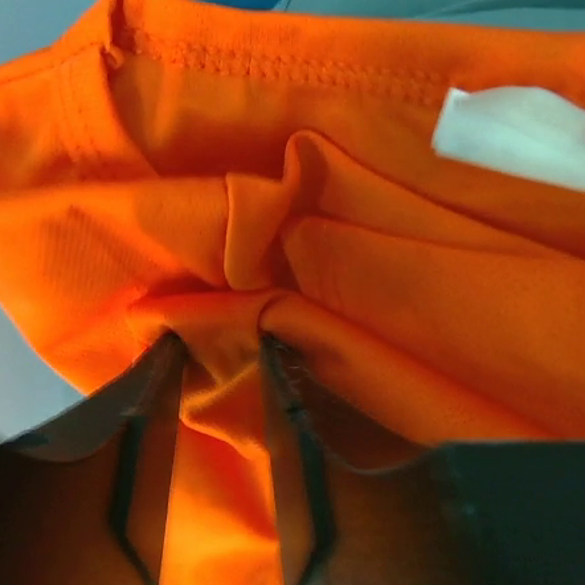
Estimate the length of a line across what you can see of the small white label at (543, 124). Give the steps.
True span ≈ 1.4 cm
Edge pixels: (530, 179), (552, 92)
Apparent span = √((552 - 530)² + (179 - 92)²) = 90 px
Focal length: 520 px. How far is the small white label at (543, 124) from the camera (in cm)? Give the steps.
Depth = focal length × true span / apparent span = 520 × 1.4 / 90 = 8.1 cm
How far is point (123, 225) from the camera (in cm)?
11.9
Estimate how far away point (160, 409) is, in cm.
10.1
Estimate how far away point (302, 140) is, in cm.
10.8
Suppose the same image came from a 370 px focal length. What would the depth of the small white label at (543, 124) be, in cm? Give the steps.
Depth = focal length × true span / apparent span = 370 × 1.4 / 90 = 5.8 cm
